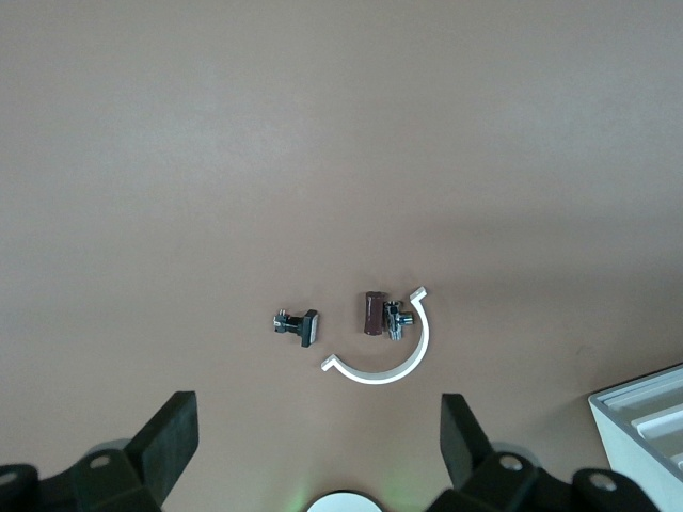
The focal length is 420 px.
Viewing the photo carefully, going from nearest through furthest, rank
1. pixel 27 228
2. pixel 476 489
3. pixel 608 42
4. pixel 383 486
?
pixel 476 489 < pixel 608 42 < pixel 27 228 < pixel 383 486

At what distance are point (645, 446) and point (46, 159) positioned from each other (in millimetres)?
914

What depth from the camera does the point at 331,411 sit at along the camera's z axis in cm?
67.4

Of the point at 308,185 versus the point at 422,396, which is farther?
the point at 422,396

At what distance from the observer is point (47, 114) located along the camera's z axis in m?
0.591

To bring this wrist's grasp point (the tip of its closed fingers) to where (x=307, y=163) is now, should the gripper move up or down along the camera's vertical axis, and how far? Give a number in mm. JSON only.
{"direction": "up", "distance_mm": 202}

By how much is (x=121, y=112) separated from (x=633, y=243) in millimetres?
770

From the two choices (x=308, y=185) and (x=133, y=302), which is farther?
(x=133, y=302)

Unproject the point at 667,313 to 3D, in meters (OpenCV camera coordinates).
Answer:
(0.493, 0.080, 0.626)

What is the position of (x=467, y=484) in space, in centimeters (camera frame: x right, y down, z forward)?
(3.1, 5.6, 10.2)

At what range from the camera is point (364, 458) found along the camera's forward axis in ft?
2.268

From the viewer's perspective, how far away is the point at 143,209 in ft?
2.019

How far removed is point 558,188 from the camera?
59.2 centimetres

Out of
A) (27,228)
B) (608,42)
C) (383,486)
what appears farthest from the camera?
(383,486)

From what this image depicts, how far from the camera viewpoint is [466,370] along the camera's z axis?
25.74 inches

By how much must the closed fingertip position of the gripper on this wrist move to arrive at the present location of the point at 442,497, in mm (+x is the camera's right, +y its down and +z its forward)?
(31, -11, -76)

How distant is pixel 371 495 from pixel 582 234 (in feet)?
1.791

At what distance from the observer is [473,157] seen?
587mm

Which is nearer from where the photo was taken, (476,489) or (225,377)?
(476,489)

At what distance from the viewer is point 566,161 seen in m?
0.585

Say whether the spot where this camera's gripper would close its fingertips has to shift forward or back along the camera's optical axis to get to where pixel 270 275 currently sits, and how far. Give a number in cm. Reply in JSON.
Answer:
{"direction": "forward", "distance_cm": 46.7}

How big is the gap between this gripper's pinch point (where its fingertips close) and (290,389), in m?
0.531

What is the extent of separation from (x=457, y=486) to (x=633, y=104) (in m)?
0.636

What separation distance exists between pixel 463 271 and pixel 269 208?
304mm

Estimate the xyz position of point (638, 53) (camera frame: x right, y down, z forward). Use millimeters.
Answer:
(396, -279, 553)

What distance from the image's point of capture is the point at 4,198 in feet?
2.025

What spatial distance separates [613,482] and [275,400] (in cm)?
63.1
